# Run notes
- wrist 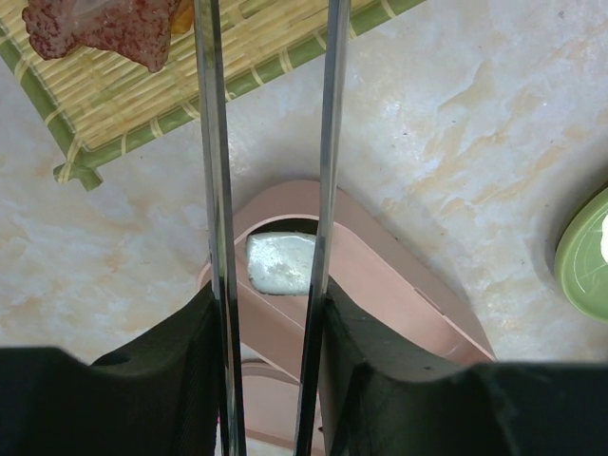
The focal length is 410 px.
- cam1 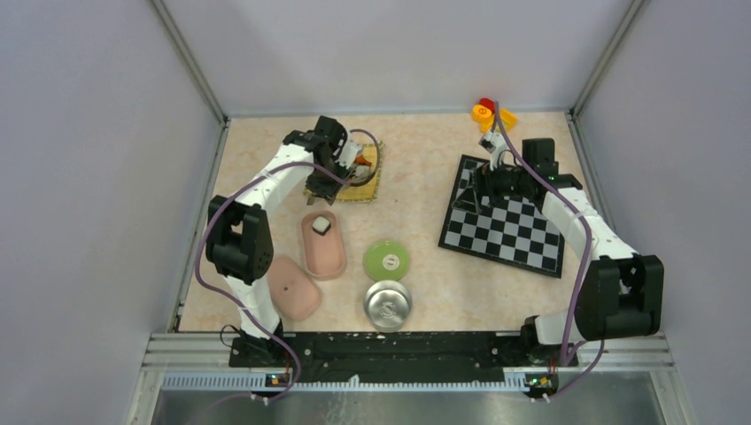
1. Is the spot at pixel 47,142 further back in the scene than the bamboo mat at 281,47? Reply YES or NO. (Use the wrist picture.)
YES
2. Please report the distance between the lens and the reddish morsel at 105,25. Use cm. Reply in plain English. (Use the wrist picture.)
The reddish morsel at 105,25 appears at a camera distance of 15.9 centimeters.
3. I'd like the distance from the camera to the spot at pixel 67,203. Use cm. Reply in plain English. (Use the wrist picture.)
The spot at pixel 67,203 sits 24.0 centimeters from the camera.
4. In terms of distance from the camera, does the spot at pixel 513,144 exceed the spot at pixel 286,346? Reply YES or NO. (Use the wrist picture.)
NO
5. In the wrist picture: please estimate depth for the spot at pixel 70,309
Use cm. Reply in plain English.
The z-distance from the camera to the spot at pixel 70,309 is 29.3 centimeters.
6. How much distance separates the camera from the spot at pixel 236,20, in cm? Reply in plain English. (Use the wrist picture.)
The spot at pixel 236,20 is at a depth of 17.4 centimeters.
